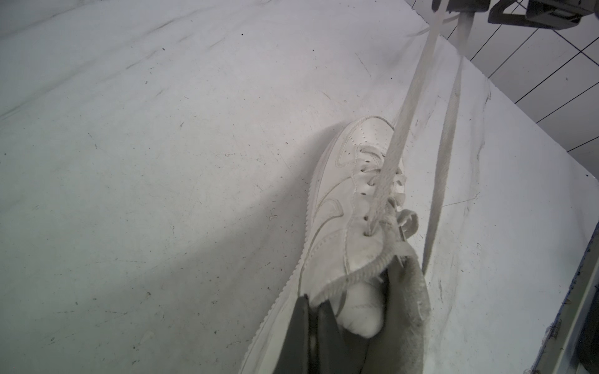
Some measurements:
Next, the distance between the shoe located at (340,201) and the spot at pixel (255,187). A rough figure will do. around 11 centimeters
Next, the distance between the spot at pixel (459,158) and the spot at pixel (316,360). A rough figure will do. around 34 centimeters
Next, the distance between the spot at pixel (208,212) and the spot at pixel (468,164). A rough figure will do. around 35 centimeters
Next, the distance between the spot at pixel (63,151) and the spot at pixel (279,255). A rough figure will do. around 21 centimeters
which one is more distant the shoe located at (340,201) or the spot at pixel (208,212) the spot at pixel (208,212)
